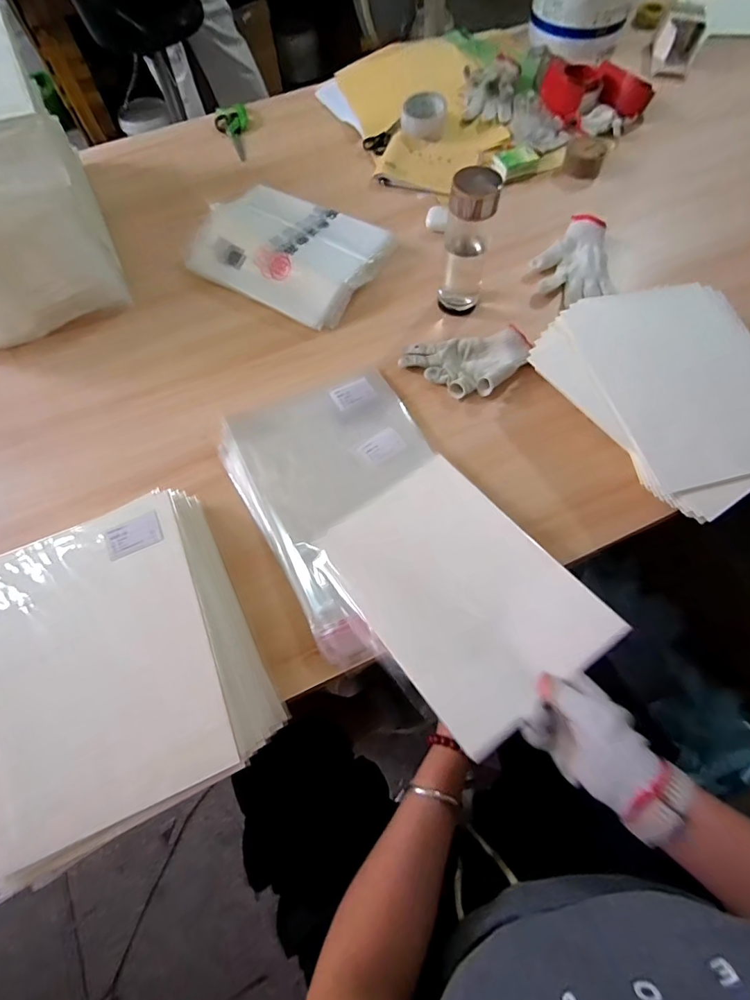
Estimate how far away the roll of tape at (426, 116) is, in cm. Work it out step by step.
Edges: (424, 91), (424, 140)
True span ≈ 9.8 cm
Span in pixels = 140 − 91 = 49 px
Focal length ≈ 440 px
Depth = focal length × true span ÷ span in pixels = 440 × 9.8 ÷ 49 = 88.0 cm
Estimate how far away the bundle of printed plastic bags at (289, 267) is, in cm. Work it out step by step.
Edges: (210, 211), (366, 283)
True span ≈ 30.0 cm
Span in pixels = √((366 − 210)² + (283 − 211)²) = 172 px
Depth = focal length × true span ÷ span in pixels = 440 × 30.0 ÷ 172 = 76.7 cm
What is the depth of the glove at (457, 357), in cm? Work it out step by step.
Edges: (400, 367), (528, 341)
True span ≈ 19.0 cm
Span in pixels = √((528 − 400)² + (367 − 341)²) = 131 px
Depth = focal length × true span ÷ span in pixels = 440 × 19.0 ÷ 131 = 63.8 cm
